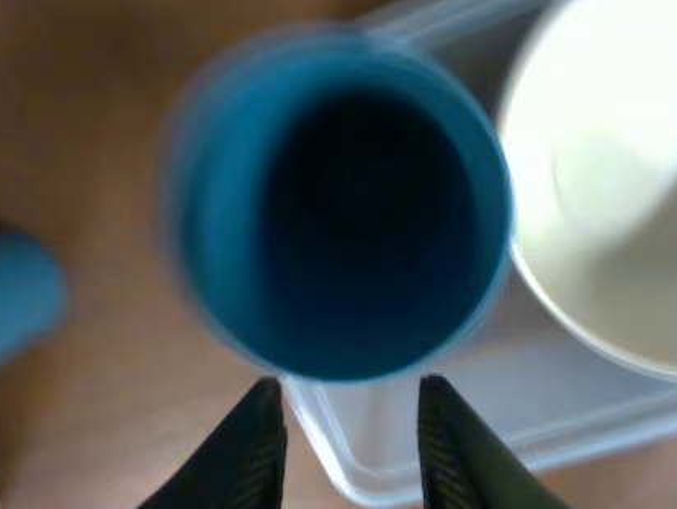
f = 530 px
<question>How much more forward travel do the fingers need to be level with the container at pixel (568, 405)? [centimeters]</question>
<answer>16.1</answer>
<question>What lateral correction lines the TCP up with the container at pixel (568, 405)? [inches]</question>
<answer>right by 5.0</answer>
